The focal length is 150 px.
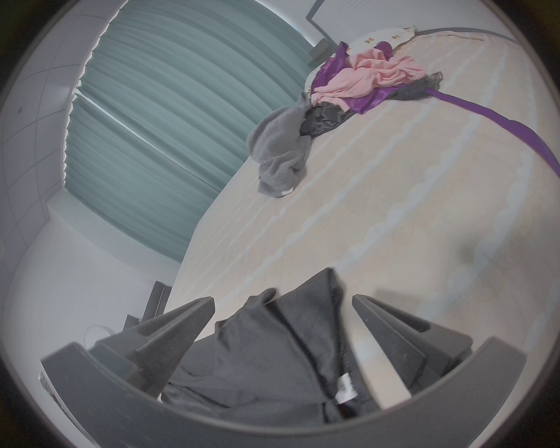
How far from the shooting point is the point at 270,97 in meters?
1.061

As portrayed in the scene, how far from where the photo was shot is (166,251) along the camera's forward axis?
83.09 inches

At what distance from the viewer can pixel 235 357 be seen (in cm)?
16.0

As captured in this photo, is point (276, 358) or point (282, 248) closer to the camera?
point (276, 358)

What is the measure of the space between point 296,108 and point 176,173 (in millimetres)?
1635

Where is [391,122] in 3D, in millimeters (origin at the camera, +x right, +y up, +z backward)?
(170, 154, -171)

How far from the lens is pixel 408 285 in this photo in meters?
0.086

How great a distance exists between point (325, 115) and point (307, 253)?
32.7cm

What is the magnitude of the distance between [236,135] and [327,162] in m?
1.292

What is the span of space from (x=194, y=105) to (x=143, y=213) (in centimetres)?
159.9

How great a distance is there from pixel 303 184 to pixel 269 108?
4.138ft

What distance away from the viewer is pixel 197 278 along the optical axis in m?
0.469

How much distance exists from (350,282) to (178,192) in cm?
194.9

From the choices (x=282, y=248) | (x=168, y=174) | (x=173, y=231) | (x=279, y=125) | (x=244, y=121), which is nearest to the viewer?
(x=282, y=248)

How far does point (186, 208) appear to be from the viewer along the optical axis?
1.693 m

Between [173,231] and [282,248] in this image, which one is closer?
[282,248]

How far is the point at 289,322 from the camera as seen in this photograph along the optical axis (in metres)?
0.137

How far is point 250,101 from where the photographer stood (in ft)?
3.476

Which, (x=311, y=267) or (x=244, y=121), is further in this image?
(x=244, y=121)

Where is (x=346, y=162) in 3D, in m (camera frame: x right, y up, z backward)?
(0.102, 0.094, -0.210)

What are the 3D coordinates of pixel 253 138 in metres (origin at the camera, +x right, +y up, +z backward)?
(-0.063, 0.207, -0.333)

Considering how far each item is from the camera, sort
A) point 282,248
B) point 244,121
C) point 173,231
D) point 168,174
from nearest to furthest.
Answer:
point 282,248 < point 244,121 < point 168,174 < point 173,231

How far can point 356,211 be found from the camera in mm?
156
